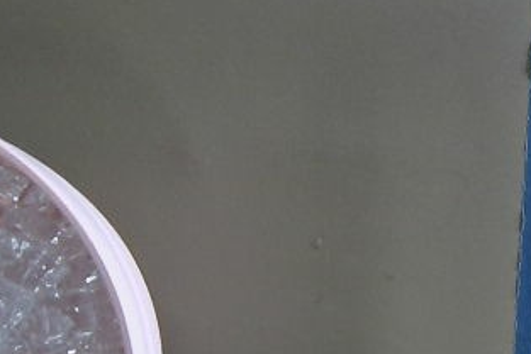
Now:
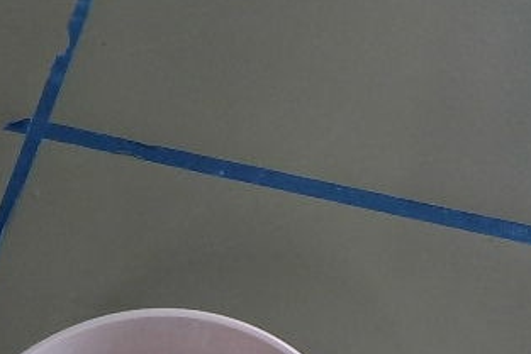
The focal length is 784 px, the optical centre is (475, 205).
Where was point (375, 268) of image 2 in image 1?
[110, 29]
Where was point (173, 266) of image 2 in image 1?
out of view
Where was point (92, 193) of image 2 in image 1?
out of view
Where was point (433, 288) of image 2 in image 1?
[185, 42]
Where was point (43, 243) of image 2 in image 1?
out of view
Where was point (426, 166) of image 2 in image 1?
out of view
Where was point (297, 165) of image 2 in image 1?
out of view
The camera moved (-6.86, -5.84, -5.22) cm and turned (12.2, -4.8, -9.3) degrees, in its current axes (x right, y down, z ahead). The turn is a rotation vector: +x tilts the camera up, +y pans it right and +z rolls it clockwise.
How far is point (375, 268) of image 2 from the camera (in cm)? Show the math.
Match in image 1: (110, 29)
Lens distortion: small
Without the rotation = (110, 29) rotated by (-12.2, 4.8, 9.3) degrees = (214, 153)
Disparity in x = 214 - 375 = -161 px
Pixels from centre = 214 - 475 = -261 px
Depth = (focal length * move right - pixels from centre * move ahead) / disparity = (784 * (-6.86) - (-261) * (-5.22)) / (-161) = (-5378.24 - 1362.42) / (-161) = -6740.66 / (-161) = 41.9 cm
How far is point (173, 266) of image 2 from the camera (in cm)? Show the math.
Match in image 1: out of view, so can't triangulate
Estimated depth: about 42.6 cm
